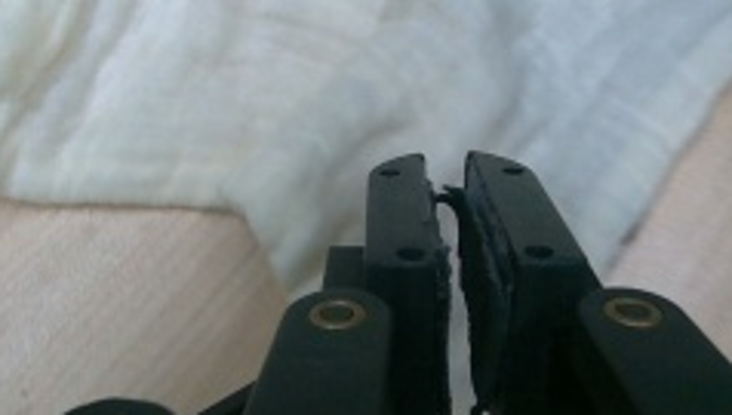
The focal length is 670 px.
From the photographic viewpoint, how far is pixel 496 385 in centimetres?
8.3

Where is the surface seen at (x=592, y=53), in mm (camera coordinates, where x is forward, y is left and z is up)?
(134, -46, 31)

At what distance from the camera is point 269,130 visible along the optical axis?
13.0cm

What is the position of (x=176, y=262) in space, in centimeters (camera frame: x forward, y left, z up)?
(12.4, 3.5, -1.0)

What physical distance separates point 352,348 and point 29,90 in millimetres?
97

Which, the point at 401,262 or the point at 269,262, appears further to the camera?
the point at 269,262

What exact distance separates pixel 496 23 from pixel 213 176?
2.54 inches

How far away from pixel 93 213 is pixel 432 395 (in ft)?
0.253

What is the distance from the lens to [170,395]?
117mm

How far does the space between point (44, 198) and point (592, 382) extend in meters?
0.104

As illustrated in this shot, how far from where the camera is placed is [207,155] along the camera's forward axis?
12.9 centimetres

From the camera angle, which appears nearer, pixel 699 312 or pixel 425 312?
pixel 425 312

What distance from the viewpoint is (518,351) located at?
8.0cm

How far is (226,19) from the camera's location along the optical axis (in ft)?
0.449

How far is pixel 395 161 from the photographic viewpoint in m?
0.109

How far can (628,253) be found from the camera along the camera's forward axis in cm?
12.4

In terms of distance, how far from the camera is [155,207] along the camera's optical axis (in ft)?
0.416

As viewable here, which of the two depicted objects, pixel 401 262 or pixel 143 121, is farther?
pixel 143 121

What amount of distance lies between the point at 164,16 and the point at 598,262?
9.8 centimetres

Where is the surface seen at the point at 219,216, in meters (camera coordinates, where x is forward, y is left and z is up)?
(0.126, 0.027, -0.002)
